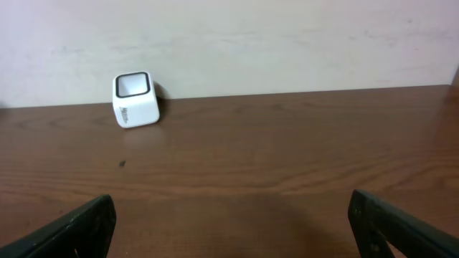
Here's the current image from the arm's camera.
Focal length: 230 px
[INFO] the small white scanner width, estimated: 85 millimetres
[INFO] the small white scanner depth from viewpoint: 476 millimetres
